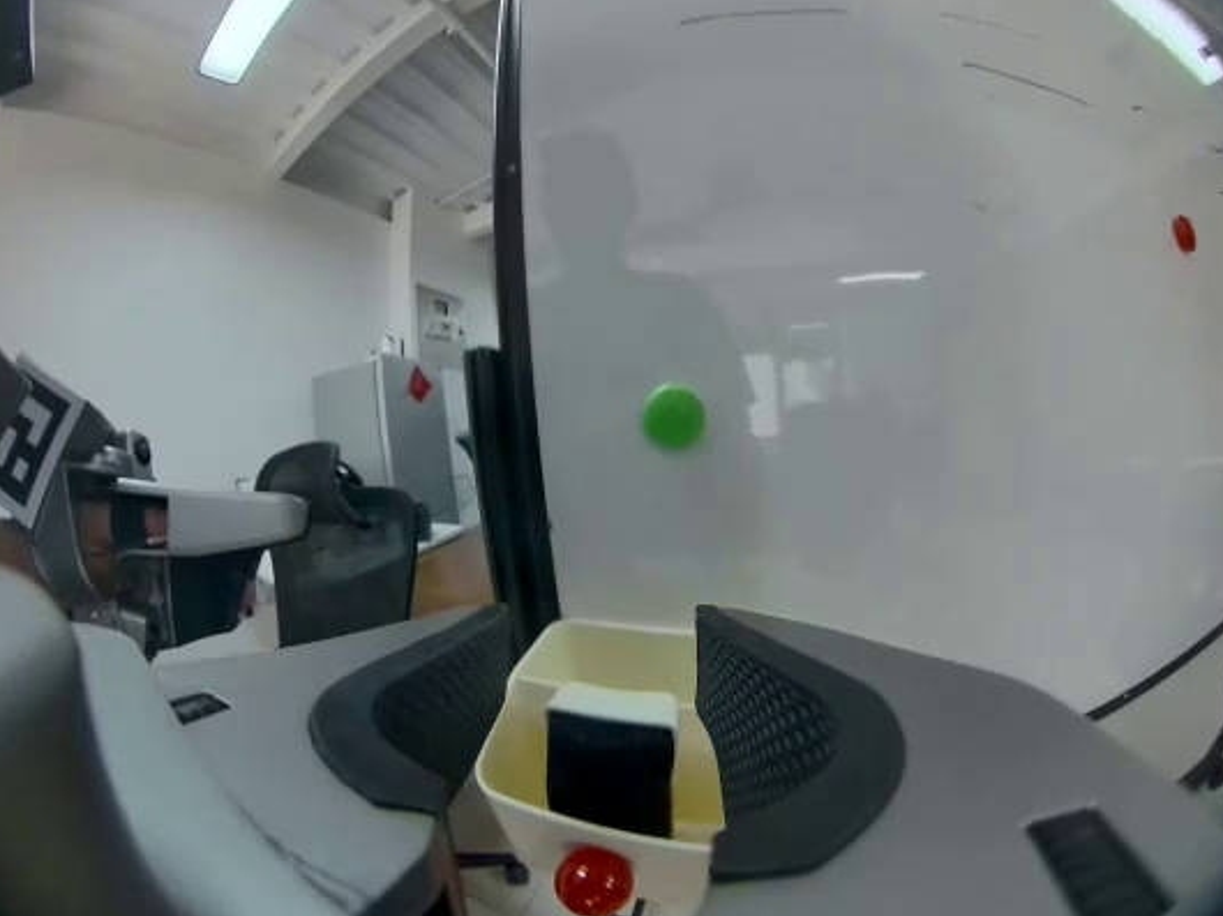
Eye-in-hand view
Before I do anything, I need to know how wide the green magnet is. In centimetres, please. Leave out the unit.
3.5
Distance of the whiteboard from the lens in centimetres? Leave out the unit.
15.1
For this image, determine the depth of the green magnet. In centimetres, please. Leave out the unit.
19.5
